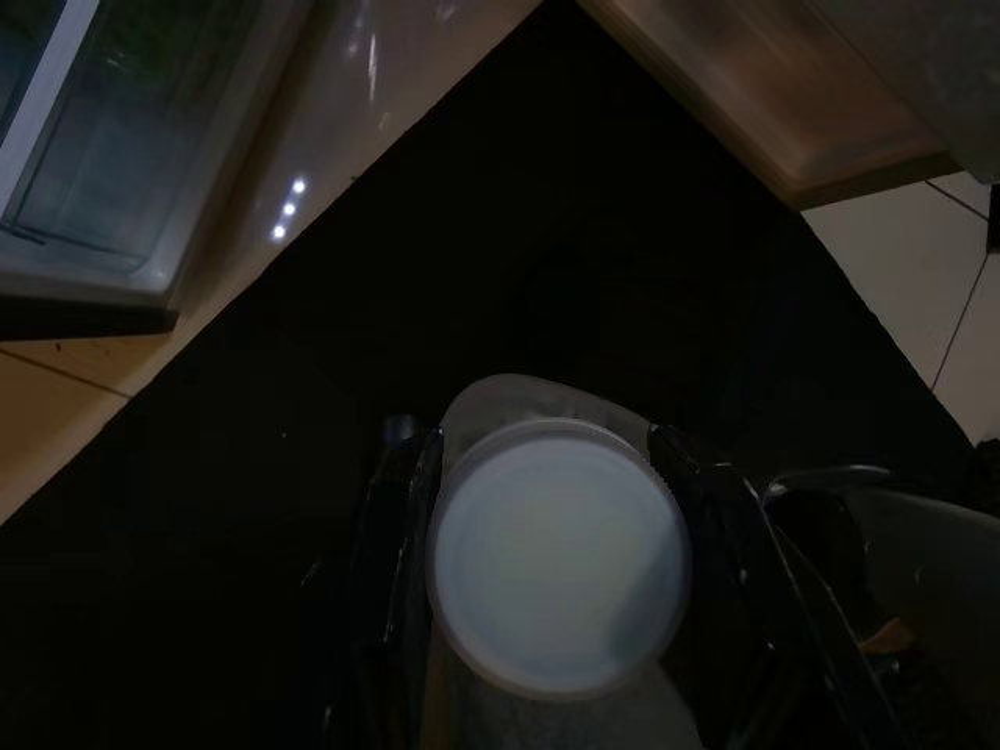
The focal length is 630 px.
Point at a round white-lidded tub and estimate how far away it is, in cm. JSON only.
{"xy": [557, 550], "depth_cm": 8.1}
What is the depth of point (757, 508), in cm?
7.9
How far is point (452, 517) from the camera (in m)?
0.082
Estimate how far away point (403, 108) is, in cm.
56.3
